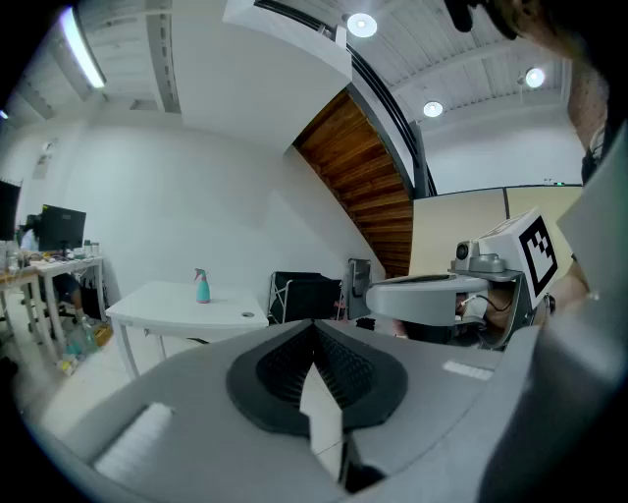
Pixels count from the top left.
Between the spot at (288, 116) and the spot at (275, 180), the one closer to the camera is the spot at (288, 116).
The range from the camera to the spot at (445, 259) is 102 cm.
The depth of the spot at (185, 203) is 128 cm.
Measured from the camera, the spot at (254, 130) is 138 cm away.
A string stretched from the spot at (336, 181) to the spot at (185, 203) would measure 203 cm.
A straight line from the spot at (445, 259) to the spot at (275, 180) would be 209 cm long.
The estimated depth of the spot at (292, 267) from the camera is 204 cm.
